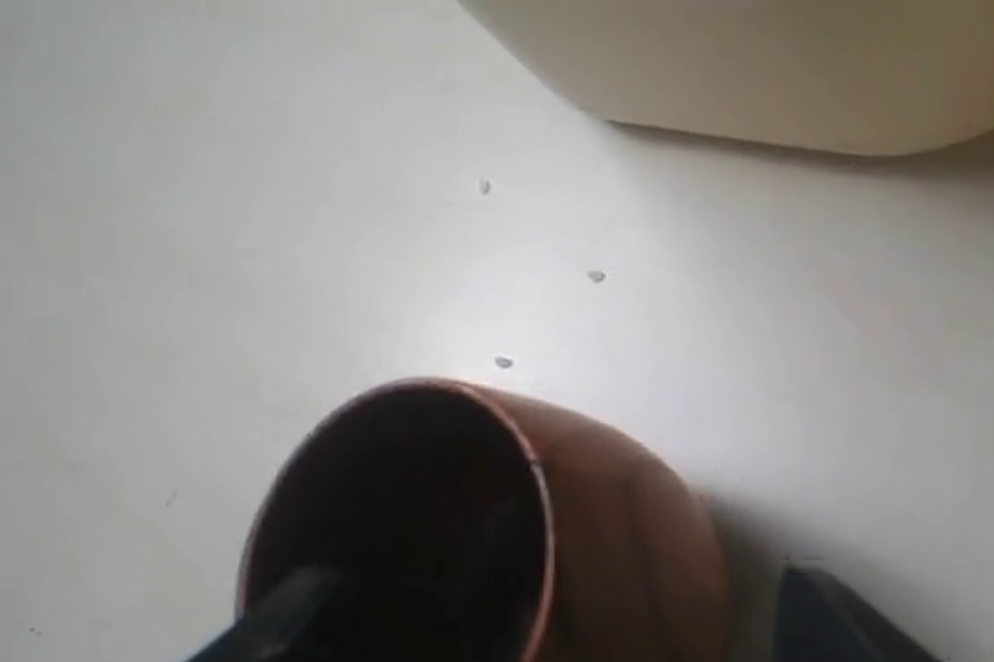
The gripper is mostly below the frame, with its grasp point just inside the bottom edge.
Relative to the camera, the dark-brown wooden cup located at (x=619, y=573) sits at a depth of 0.139 m.
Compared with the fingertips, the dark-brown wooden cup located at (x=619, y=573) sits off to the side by 0.008 m right.
